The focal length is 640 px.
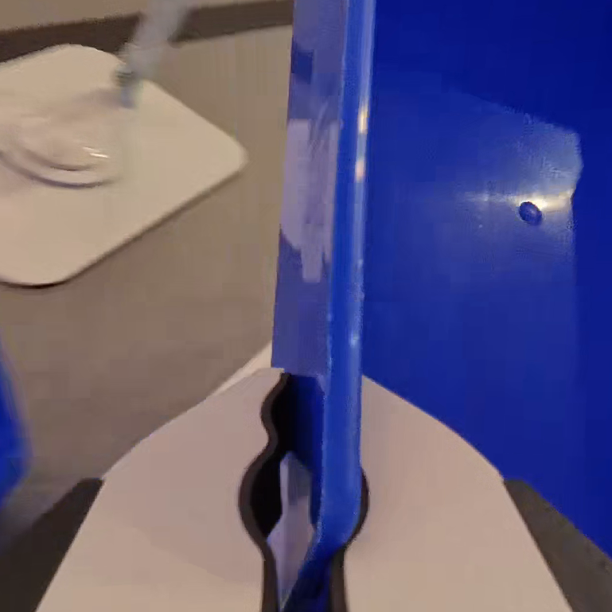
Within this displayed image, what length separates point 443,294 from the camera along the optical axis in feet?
0.71

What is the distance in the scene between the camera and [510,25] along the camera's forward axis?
11.15 inches

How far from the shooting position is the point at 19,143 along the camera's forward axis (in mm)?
434

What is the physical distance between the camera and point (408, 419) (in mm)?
105

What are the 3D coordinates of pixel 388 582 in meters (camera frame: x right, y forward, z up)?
(0.010, 0.072, -0.034)

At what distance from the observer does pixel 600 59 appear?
0.29 m

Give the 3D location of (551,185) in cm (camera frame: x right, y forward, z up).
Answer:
(9.3, 25.3, 4.1)

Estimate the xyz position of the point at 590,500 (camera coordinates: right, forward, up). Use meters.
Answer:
(0.092, 0.198, -0.064)

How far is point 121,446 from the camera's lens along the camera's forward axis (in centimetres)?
31.7

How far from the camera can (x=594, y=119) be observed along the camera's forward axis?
27.6 cm

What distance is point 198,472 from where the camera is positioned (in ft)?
0.30

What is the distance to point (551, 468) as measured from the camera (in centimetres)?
19.9
